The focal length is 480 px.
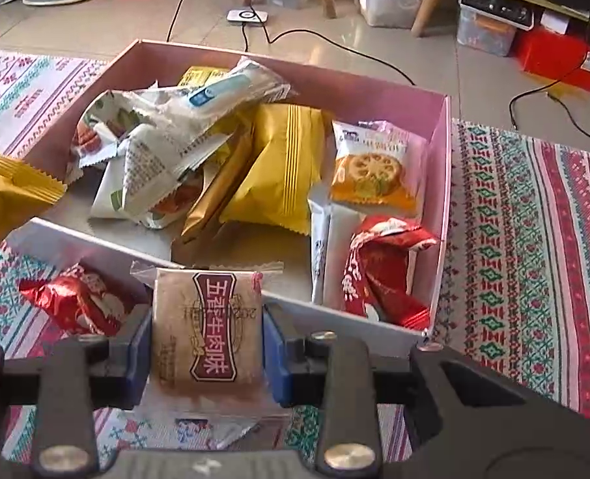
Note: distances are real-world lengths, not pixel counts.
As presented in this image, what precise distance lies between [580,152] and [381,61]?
29.12 inches

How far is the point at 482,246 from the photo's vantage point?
0.302 m

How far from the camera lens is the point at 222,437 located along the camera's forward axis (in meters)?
0.213

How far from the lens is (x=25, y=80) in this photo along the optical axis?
38.1cm

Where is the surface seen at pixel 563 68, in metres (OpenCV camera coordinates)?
(0.681, -0.396, 1.009)

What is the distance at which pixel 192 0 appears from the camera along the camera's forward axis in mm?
1146

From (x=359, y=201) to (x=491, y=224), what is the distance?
113 millimetres

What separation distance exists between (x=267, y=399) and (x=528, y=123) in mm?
984

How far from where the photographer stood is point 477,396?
82 millimetres

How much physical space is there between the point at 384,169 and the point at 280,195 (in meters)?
0.062

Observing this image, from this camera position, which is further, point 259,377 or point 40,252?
point 40,252

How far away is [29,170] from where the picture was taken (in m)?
0.179

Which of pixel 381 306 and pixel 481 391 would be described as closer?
pixel 481 391

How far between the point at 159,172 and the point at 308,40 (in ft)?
3.010

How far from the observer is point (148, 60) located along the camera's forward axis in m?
0.360

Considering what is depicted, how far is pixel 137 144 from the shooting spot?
0.250 metres

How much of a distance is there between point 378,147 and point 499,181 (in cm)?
11.9

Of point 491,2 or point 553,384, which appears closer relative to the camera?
point 553,384

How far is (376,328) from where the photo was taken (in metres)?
0.210

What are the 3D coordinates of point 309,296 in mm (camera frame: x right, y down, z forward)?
(8, 31, 267)

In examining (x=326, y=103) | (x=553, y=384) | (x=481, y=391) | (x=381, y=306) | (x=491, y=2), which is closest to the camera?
(x=481, y=391)

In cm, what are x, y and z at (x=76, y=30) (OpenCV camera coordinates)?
(-54.9, -54.2, 107.4)

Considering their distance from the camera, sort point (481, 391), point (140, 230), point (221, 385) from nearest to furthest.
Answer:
1. point (481, 391)
2. point (221, 385)
3. point (140, 230)
